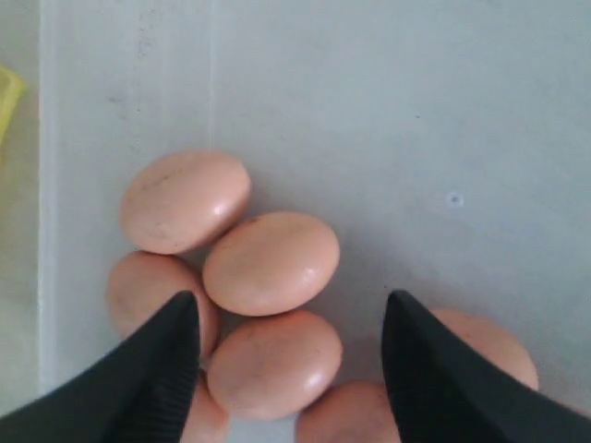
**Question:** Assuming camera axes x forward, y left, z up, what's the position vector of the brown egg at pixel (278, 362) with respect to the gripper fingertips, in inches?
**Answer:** (1.7, 0.2, -1.0)

